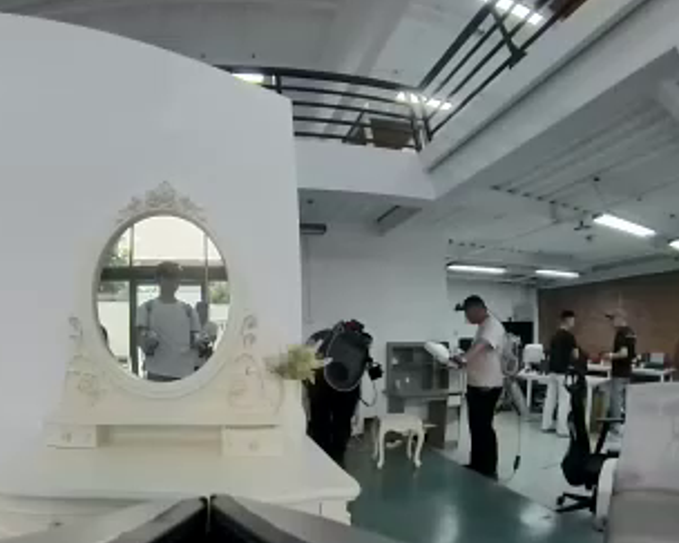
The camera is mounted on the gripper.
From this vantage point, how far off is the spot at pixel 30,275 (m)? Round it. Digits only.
0.87

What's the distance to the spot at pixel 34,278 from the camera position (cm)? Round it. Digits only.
88

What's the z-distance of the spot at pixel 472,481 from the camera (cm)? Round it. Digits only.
267

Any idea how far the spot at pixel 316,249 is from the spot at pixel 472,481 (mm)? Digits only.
2923

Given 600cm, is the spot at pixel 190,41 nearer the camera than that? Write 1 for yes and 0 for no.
1

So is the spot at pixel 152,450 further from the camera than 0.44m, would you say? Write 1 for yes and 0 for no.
1

